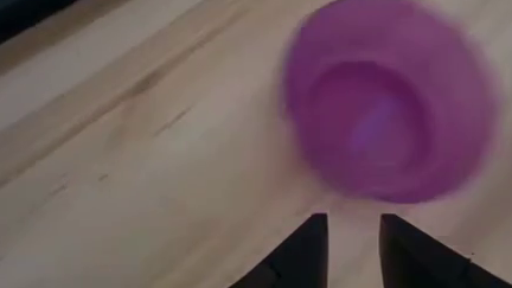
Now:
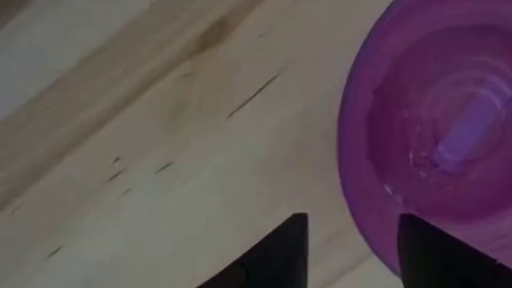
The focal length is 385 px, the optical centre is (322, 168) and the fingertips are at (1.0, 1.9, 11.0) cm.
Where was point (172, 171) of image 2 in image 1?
[110, 178]
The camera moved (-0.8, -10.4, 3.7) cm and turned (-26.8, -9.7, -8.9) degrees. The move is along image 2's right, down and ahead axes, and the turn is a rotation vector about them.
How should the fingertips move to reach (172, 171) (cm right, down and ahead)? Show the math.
In image 1: (110, 178)
Lens distortion: small
Corrected for the turn = (110, 178) rotated by (26.8, 9.7, 8.9) degrees = (185, -38)
Disparity in y = -38 - 171 = -209 px
Pixels from centre = -38 - 168 = -206 px
Depth = (focal length × move down - pixels from centre × move ahead) / disparity = (385 × (-10.4) - (-206) × 3.7) / (-209) = (-4004 - (-762.2)) / (-209) = -3241.8 / (-209) = 15.5 cm
Right of the camera = (x - centre x) × depth / focal length = (172 - 322) × 15.5 / 385 = -6.0 cm
Down from the camera = (y - centre y) × depth / focal length = (171 - 168) × 15.5 / 385 = 0.1 cm
Offset = (right, down, depth) - fingertips = (-6.0, 0.1, 15.5) - (1.0, 1.9, 11.0) = (-7.0, -1.8, 4.5) cm
Would the fingertips close on that exact spot? no
